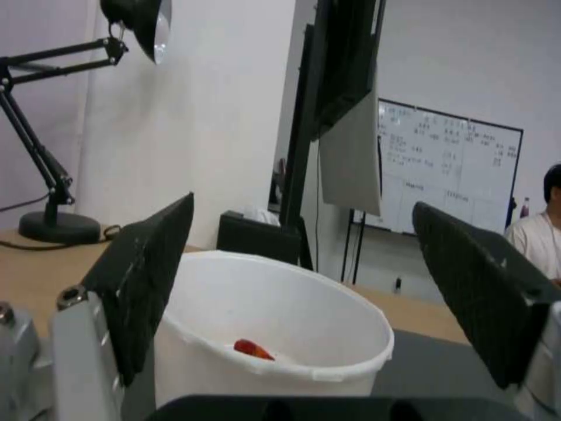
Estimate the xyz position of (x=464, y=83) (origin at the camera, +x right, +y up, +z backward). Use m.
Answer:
(1.843, 0.948, -2.810)

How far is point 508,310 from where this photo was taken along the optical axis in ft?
0.26

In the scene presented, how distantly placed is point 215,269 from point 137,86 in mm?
613

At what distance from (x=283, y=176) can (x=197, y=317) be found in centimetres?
246.4

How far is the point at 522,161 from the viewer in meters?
2.87

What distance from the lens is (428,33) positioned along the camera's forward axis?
9.116ft

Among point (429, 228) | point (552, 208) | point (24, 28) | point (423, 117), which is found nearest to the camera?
point (429, 228)

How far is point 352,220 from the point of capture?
9.149 feet

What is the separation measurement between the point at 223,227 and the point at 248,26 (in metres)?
0.42

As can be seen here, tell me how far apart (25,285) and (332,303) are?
0.43m

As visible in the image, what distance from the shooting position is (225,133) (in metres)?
0.79

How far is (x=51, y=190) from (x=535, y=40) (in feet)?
12.92

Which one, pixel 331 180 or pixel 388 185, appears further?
pixel 388 185

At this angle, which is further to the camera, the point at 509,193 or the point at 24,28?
the point at 509,193

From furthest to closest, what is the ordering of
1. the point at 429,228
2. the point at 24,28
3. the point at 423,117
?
the point at 423,117
the point at 24,28
the point at 429,228

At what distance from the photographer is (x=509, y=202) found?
9.361 feet

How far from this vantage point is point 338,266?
9.945 ft

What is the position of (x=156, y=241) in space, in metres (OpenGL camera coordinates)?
(-0.041, -0.008, -0.095)

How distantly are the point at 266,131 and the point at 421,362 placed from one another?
55.6 centimetres

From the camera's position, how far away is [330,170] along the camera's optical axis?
2.02m

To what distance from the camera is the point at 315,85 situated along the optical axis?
35.75 inches

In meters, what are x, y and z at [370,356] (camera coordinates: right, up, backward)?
(0.083, -0.100, -0.258)

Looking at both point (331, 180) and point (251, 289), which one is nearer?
point (251, 289)
